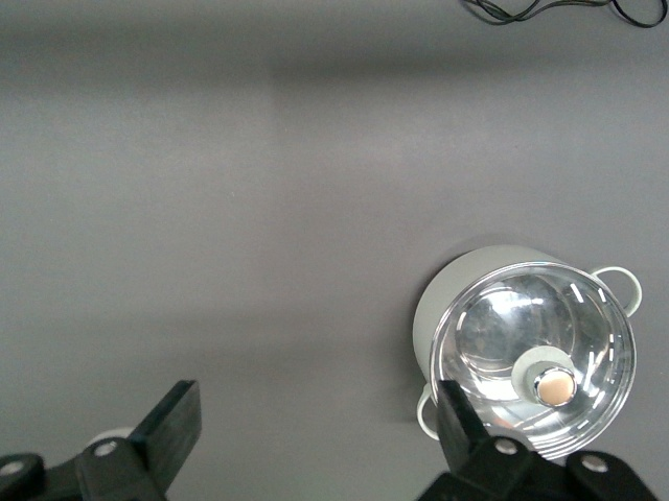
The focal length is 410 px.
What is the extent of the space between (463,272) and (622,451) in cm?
42.5

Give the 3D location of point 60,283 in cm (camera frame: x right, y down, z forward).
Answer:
(-41.6, 4.7, 60.2)

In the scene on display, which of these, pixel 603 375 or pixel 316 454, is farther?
pixel 316 454

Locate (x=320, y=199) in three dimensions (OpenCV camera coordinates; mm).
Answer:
(-24, -74, 577)

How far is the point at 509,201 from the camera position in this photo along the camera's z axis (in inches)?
22.57

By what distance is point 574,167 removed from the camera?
0.564 meters

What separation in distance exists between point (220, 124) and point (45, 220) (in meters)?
0.297

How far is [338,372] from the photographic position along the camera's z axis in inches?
24.32

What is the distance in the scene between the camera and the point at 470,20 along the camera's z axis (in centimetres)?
53.7

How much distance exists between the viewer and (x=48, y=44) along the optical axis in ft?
1.803

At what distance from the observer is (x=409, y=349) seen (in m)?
0.611

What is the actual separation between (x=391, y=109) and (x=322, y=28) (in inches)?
5.57

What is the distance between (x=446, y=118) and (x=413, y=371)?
373mm

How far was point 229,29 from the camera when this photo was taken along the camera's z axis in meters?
0.543

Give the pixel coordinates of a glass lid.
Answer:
(523,355)

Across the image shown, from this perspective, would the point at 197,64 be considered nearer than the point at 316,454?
Yes

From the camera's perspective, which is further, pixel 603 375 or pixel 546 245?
pixel 546 245

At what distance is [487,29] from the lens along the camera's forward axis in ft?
1.765
